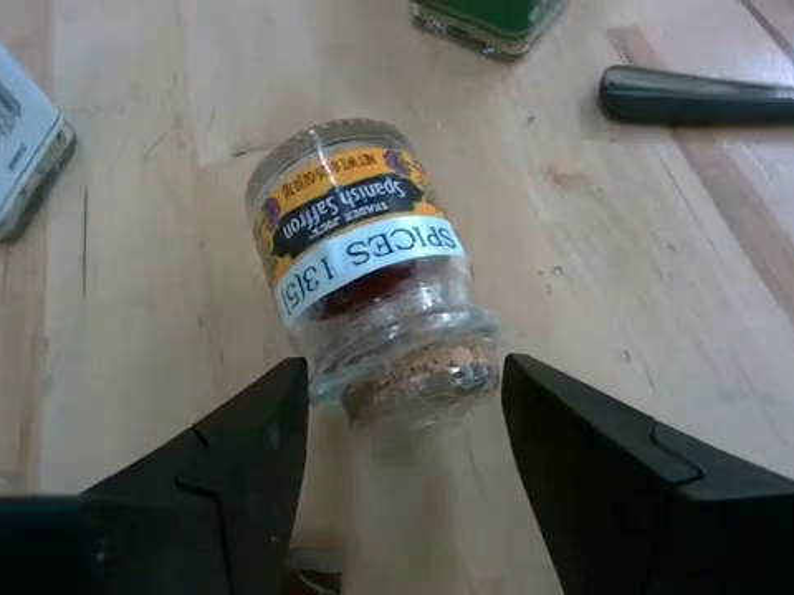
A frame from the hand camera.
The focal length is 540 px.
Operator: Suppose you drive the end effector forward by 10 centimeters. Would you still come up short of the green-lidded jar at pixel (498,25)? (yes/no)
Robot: No
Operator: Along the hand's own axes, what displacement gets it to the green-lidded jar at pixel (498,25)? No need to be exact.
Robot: Move 3 centimeters to the right, 7 centimeters up and 8 centimeters forward.
